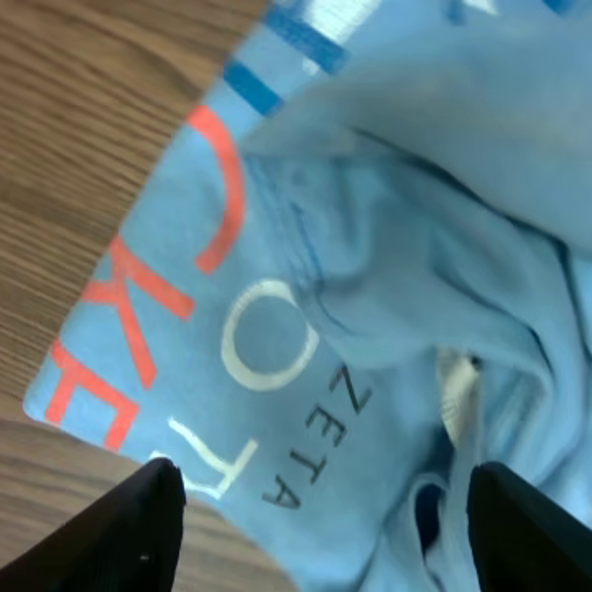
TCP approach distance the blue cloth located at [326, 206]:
9.5 cm
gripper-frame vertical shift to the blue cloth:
2.6 cm up
